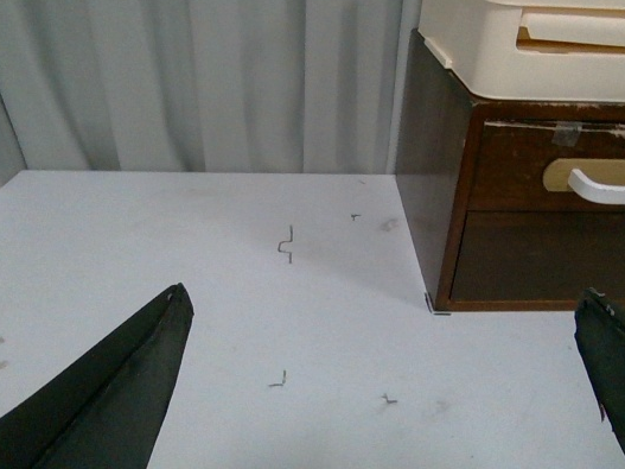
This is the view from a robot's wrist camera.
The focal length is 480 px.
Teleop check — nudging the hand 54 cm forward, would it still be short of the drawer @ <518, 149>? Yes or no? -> no
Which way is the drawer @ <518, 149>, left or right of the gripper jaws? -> right
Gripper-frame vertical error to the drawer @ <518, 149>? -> down: 8.7 cm
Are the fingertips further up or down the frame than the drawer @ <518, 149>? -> down
